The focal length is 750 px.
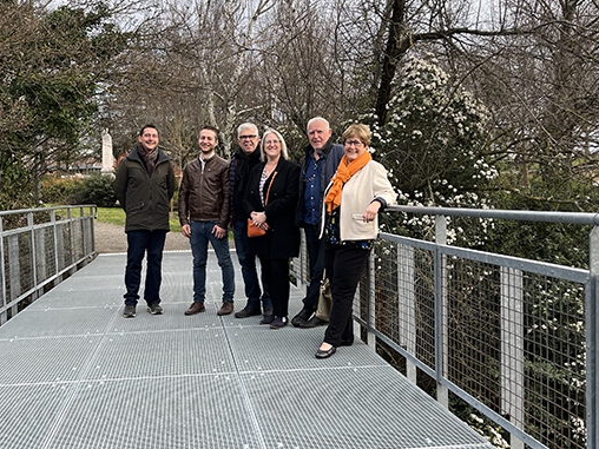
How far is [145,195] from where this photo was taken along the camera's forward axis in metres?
6.24

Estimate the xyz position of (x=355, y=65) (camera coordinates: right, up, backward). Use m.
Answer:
(0.81, 2.32, -11.16)

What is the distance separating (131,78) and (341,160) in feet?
25.7

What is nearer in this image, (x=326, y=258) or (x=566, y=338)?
(x=566, y=338)

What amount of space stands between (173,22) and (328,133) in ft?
26.4

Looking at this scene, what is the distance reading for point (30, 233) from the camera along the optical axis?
7630 millimetres

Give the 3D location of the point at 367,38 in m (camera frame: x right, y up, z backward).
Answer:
(0.93, 2.59, -10.66)

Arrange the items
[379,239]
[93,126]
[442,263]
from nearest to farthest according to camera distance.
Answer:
[442,263], [379,239], [93,126]

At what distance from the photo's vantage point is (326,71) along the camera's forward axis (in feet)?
37.9

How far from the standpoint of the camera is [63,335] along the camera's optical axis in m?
5.70

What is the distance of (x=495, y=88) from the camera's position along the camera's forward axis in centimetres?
964

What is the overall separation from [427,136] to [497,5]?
6.27 feet

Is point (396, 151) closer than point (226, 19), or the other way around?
point (396, 151)

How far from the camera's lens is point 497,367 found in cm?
341

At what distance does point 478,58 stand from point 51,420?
7.39 metres

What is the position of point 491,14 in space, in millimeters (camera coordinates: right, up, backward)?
(2580, 2837, -10536)

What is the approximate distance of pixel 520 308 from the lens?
125 inches

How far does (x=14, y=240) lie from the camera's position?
688 centimetres

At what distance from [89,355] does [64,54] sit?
702cm

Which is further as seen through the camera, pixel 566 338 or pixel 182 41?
pixel 182 41

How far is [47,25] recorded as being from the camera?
415 inches

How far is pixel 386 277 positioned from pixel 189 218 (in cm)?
207

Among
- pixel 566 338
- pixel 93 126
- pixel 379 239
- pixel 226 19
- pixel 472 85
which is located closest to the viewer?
pixel 566 338
